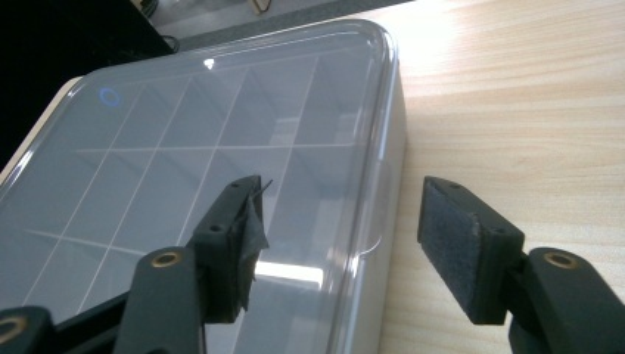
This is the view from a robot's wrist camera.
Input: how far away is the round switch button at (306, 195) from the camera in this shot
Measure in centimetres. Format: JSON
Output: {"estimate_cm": null}
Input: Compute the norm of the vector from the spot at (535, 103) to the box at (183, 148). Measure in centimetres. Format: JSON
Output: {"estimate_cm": 25.3}
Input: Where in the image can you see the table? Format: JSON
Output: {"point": [516, 95]}
